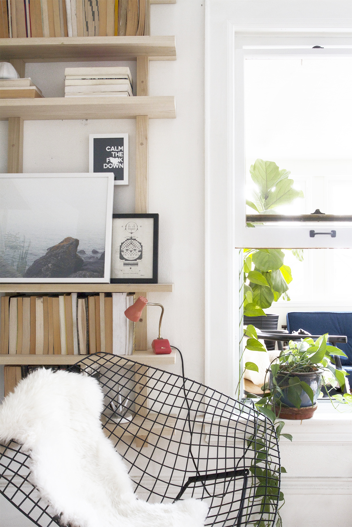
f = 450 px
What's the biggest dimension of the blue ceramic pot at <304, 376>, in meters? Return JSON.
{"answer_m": 0.184}
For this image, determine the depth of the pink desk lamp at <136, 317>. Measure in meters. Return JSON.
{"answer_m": 1.506}
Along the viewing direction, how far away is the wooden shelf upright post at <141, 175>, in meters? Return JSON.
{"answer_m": 1.714}
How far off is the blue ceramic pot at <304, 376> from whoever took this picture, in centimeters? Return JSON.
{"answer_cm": 161.2}
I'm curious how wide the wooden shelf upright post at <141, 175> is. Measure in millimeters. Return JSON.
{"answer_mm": 40}
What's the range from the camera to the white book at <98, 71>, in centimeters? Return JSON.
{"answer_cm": 164.6}
